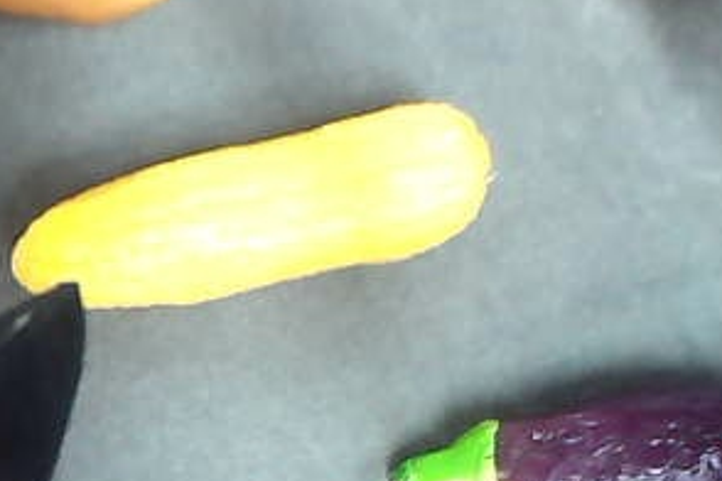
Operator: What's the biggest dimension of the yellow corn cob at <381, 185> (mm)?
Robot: 132
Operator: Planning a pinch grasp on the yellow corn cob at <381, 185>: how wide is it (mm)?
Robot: 37
